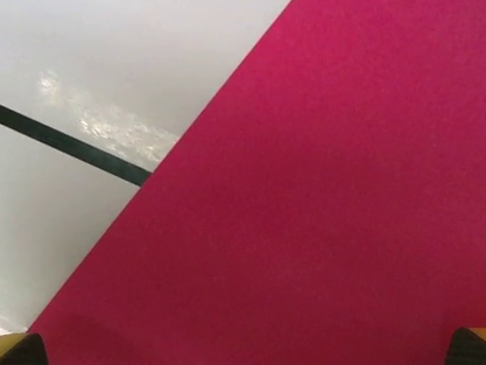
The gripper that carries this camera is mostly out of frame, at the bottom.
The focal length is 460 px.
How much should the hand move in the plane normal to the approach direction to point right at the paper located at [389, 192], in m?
0.031 m to the right, 0.027 m up.
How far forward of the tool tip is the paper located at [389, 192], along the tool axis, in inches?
0.8 in.
